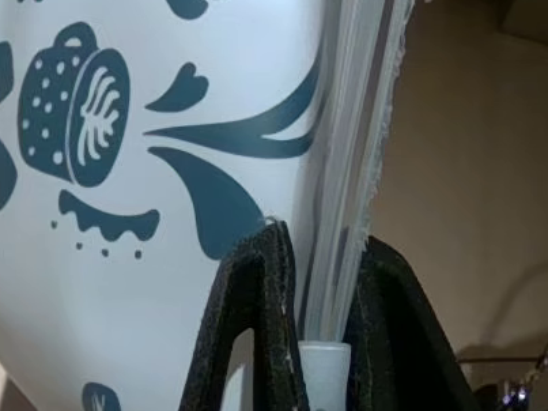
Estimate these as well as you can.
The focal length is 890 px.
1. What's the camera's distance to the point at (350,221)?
The point at (350,221) sits about 110 mm away.
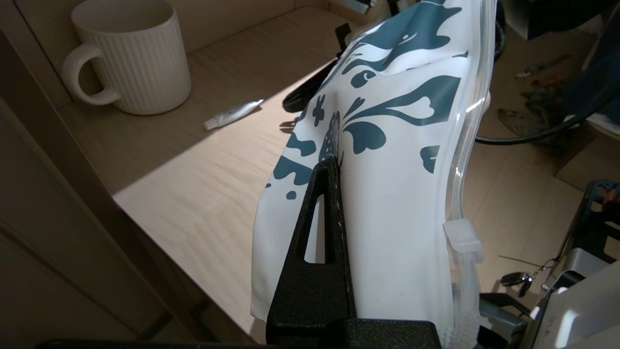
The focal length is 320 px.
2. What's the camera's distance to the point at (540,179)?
The point at (540,179) sits about 1381 mm away.
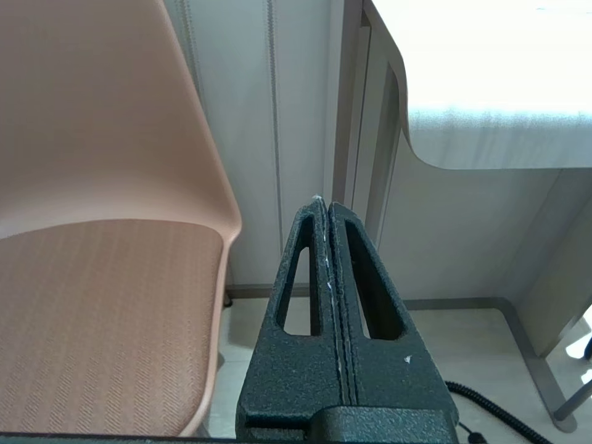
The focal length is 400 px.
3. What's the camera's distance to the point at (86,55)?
The point at (86,55) sits about 458 mm away.
